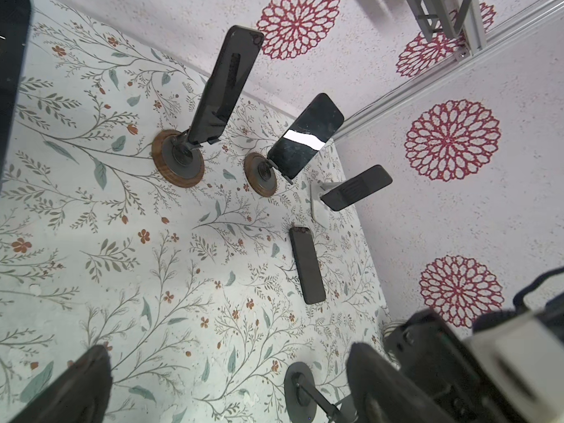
How much is the distance from the spot at (293, 105) to the spot at (161, 316)?
A: 34.2 centimetres B: 130.2 centimetres C: 17.5 centimetres D: 66.7 centimetres
D
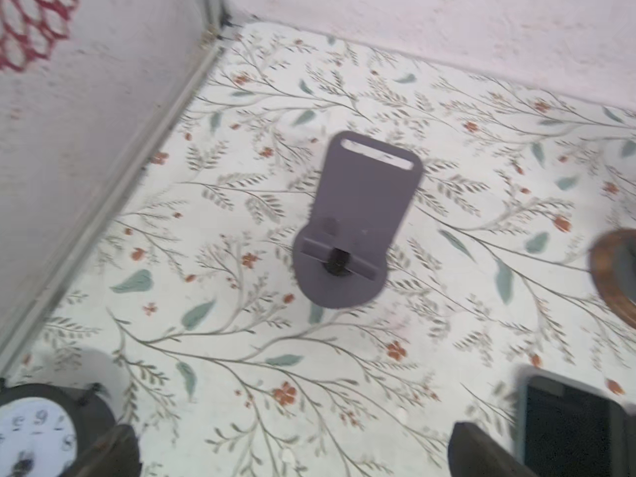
How much is the distance from the spot at (278, 424) to the spot at (274, 306)?
A: 3.8 centimetres B: 8.1 centimetres C: 17.3 centimetres
B
